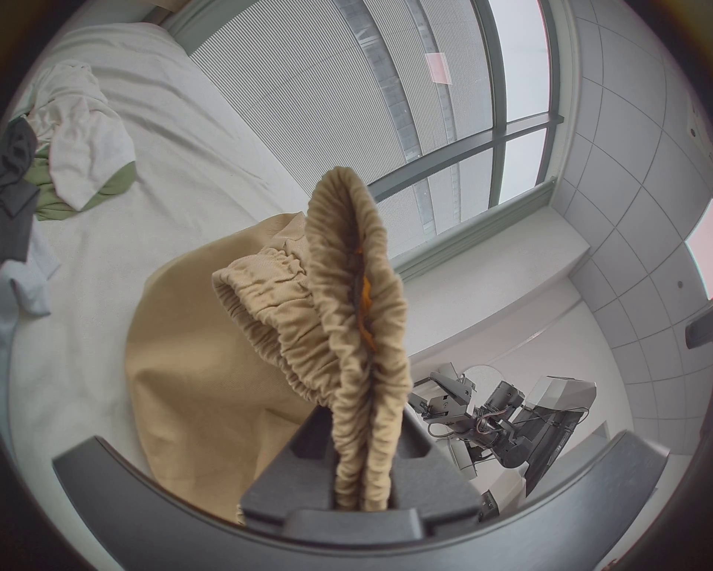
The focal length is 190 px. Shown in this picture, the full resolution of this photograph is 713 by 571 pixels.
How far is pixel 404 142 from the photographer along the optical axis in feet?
3.693

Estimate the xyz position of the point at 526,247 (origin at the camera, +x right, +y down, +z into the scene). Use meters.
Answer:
(1.920, -0.426, 1.701)

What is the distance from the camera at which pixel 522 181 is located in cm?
153.2

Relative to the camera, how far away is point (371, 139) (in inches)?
41.59

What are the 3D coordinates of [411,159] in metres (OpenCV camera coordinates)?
(0.412, -0.941, 1.245)

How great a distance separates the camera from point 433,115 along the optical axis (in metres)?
0.978

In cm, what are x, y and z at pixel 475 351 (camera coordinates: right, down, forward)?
(145.9, 80.2, 205.3)

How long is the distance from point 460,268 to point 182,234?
86.61 inches

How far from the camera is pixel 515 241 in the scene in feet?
5.769

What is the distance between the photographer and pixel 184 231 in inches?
9.01

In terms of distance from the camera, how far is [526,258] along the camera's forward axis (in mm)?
1693

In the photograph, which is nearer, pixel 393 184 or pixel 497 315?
pixel 393 184

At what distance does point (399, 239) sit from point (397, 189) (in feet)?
1.717

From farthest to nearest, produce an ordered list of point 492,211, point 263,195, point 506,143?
1. point 492,211
2. point 506,143
3. point 263,195

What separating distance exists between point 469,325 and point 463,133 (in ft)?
5.691

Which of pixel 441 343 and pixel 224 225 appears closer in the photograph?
pixel 224 225

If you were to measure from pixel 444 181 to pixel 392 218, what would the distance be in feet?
1.735

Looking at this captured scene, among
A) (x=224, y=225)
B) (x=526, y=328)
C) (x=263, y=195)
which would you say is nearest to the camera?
(x=224, y=225)

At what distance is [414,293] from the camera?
202.4 cm

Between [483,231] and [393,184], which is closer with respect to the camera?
[393,184]

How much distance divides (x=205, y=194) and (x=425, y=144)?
145.3 centimetres

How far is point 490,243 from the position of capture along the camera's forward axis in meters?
1.870

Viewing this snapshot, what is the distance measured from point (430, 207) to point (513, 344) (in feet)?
6.409
